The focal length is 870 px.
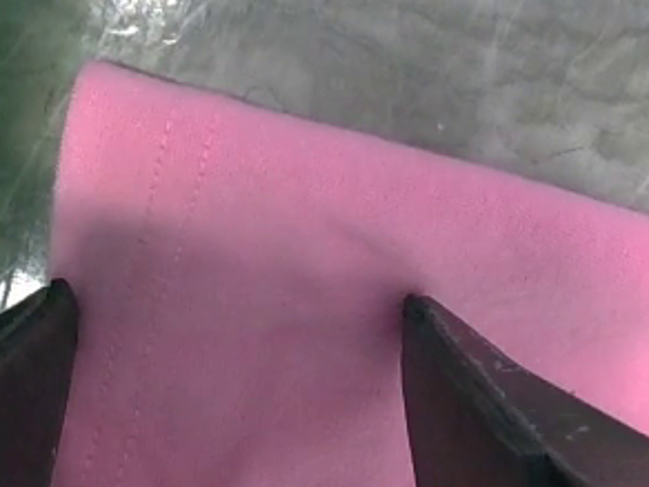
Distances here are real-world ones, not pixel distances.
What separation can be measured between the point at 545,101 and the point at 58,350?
3.60 inches

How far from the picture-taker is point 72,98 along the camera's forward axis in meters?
0.142

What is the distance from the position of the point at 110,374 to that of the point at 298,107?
0.182ft

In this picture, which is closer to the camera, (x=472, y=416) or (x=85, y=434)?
(x=472, y=416)

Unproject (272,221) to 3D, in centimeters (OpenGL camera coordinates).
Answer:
(-0.9, 0.4, -14.2)

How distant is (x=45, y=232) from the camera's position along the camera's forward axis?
14.9cm

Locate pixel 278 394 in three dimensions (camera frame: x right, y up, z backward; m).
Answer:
(-0.008, -0.026, -0.150)

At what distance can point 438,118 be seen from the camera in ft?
0.492

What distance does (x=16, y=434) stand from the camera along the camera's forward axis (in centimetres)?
11.6

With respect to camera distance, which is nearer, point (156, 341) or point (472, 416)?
point (472, 416)

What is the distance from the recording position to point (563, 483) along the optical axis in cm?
7.4

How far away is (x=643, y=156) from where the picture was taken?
154 millimetres

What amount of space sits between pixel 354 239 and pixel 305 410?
3.1 centimetres

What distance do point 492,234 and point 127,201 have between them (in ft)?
0.200

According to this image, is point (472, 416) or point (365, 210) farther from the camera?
point (365, 210)

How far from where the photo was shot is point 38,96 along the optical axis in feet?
0.472

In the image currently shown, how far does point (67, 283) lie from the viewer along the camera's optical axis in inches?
5.75

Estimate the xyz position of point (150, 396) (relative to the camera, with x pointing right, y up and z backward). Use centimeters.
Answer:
(-3.0, -2.6, -14.8)

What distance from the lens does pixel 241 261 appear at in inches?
5.66
